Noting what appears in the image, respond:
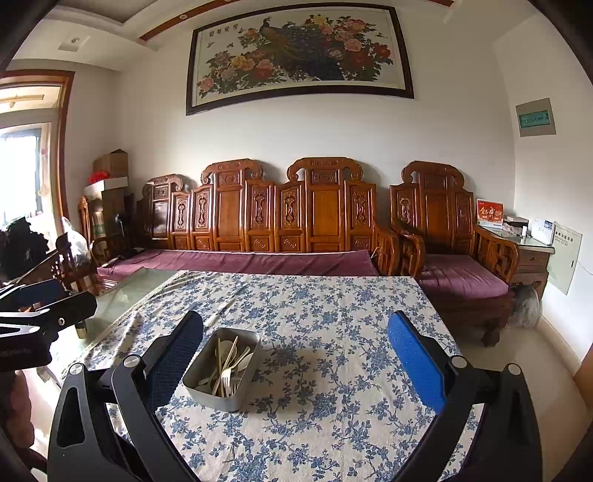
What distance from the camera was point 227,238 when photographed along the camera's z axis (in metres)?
1.659

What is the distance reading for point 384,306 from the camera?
2.253ft

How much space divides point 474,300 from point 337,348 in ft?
2.778

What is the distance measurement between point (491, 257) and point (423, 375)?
1.568 meters

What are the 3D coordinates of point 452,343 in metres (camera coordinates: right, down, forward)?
(0.424, 0.250, 0.472)

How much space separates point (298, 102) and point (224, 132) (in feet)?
2.034

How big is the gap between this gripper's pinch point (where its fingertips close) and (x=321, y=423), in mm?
346

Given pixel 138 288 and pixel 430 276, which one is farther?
pixel 430 276

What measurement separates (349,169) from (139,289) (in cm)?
142.4

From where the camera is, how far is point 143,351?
0.485m

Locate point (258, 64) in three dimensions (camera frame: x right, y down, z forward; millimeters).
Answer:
(-281, -1439, 1321)

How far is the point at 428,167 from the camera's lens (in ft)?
4.402

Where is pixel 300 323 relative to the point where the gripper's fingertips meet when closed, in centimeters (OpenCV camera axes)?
(1.4, 17.4, 50.5)

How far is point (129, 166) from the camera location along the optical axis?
5.809ft

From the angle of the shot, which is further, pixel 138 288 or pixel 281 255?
pixel 281 255

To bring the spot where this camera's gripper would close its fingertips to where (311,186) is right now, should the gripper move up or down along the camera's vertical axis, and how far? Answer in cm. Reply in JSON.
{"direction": "up", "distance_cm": 47.5}

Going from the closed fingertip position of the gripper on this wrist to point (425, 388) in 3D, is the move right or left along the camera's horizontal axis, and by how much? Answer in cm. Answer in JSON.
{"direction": "right", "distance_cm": 4.8}

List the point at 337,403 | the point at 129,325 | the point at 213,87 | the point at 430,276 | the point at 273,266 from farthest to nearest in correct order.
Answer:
the point at 213,87 > the point at 273,266 > the point at 430,276 > the point at 129,325 > the point at 337,403

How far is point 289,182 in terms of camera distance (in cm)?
154.9

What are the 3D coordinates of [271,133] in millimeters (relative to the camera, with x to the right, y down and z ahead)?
(-176, -855, 1509)

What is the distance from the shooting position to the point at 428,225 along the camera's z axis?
1.394 meters

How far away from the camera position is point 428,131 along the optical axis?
1.291m

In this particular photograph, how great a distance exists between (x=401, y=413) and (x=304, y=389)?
0.207 m

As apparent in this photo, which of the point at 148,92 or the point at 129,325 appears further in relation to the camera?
the point at 148,92

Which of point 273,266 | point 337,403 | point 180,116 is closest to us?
point 337,403

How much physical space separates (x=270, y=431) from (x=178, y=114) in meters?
2.191

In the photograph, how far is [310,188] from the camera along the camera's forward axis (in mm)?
1524
